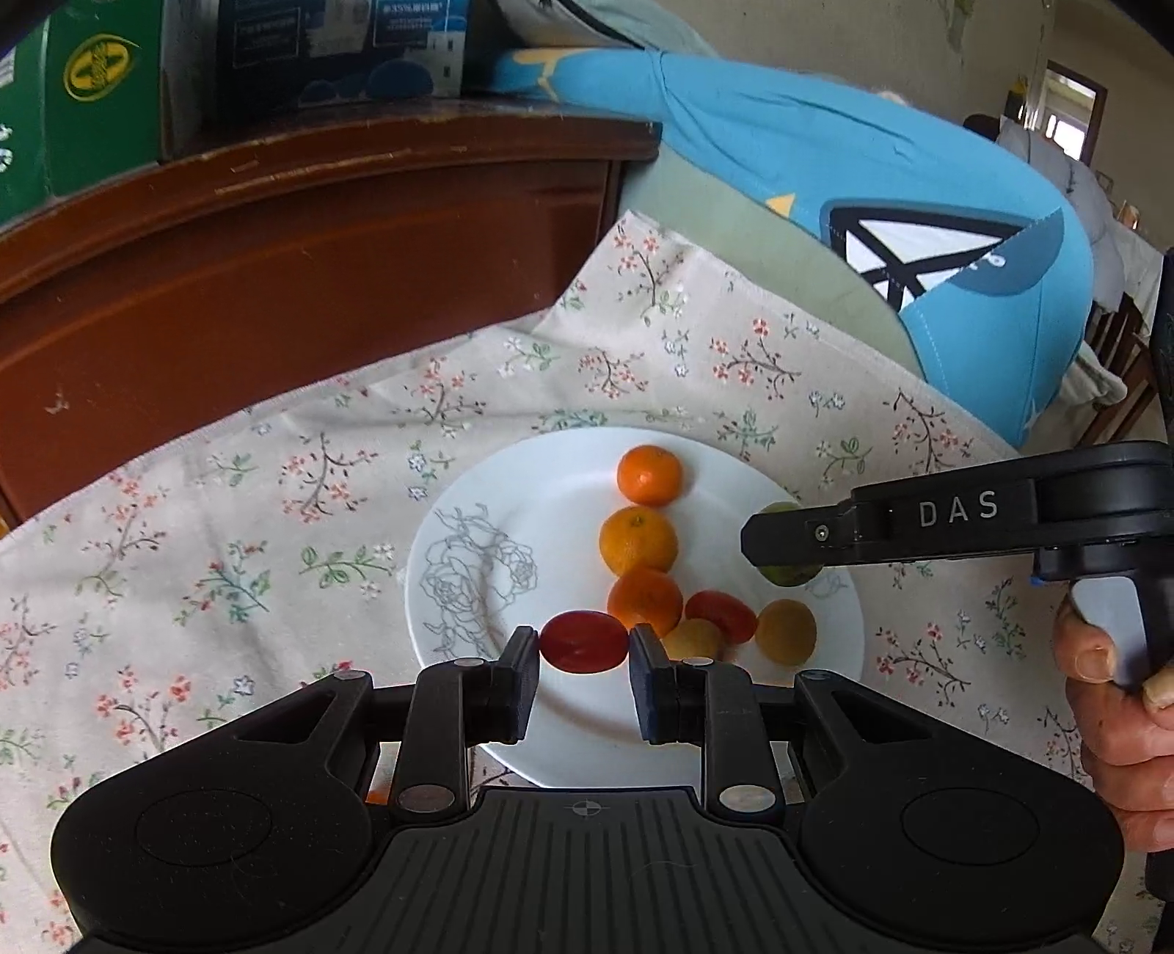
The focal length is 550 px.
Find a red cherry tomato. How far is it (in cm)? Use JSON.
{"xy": [582, 643], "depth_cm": 14.8}
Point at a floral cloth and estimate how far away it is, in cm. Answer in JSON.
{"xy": [219, 514], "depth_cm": 23.2}
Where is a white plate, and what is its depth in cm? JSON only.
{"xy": [513, 500], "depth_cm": 26.3}
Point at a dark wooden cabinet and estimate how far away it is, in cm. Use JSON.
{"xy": [293, 249], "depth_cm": 23.2}
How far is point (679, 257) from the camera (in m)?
0.337
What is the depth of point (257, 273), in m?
0.226
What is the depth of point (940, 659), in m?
0.233
